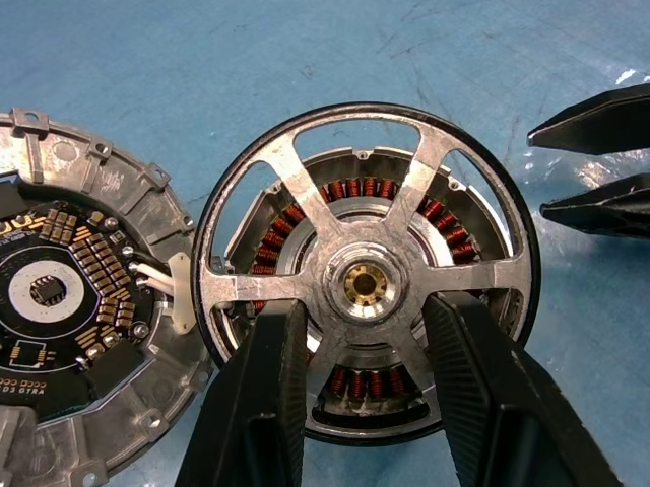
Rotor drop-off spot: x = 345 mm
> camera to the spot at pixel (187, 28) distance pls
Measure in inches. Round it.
Approx. 9 inches.
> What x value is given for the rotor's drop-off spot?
The rotor's drop-off spot is given as x = 345 mm.
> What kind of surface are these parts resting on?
They are resting on a blue, slightly scuffed surface.
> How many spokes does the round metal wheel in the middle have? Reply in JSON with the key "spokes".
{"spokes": 6}
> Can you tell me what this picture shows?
A black gripper reaches around a spoked metal motor part with copper coils, beside a metal housing holding a black circuit board.
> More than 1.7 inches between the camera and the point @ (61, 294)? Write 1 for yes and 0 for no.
1
